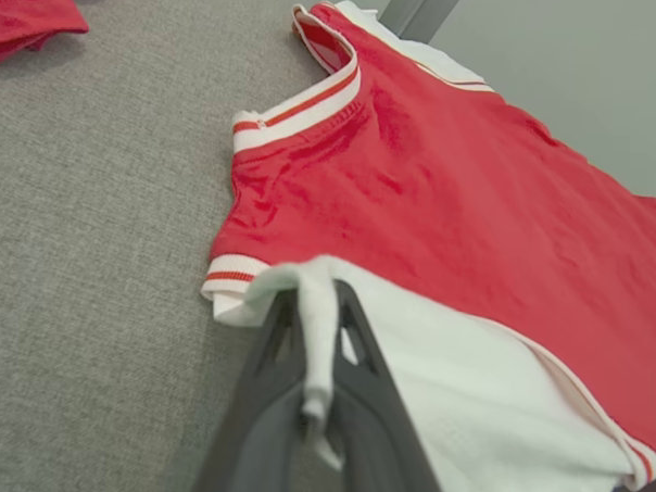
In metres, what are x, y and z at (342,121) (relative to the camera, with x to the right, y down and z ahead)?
(0.007, -0.059, 0.254)

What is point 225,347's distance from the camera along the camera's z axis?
169 mm

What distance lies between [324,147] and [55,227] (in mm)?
124

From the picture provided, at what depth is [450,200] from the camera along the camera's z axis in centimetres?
25.7

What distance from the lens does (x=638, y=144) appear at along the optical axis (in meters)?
0.829

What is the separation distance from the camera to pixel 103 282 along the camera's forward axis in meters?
0.161

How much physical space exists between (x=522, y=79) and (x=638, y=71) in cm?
15.5

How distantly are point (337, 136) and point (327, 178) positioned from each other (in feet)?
0.099

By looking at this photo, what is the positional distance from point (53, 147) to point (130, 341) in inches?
3.06

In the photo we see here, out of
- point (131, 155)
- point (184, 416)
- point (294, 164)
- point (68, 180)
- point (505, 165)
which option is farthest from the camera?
point (505, 165)

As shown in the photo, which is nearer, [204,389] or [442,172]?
[204,389]

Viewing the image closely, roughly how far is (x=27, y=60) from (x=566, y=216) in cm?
28.9

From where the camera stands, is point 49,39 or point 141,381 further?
point 49,39

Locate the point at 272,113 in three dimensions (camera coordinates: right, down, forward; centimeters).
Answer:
(-2.4, -5.7, 22.9)

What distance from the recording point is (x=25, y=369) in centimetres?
13.6

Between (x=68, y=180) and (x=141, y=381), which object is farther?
(x=68, y=180)

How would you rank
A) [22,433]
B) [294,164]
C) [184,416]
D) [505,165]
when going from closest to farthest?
1. [22,433]
2. [184,416]
3. [294,164]
4. [505,165]

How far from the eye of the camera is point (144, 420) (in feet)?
0.472

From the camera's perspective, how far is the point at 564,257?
0.943 feet

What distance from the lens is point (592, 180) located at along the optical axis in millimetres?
371

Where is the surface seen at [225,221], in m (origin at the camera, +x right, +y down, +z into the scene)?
(-0.038, -0.009, 0.195)

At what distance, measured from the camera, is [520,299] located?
236mm

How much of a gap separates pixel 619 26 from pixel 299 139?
0.664 m
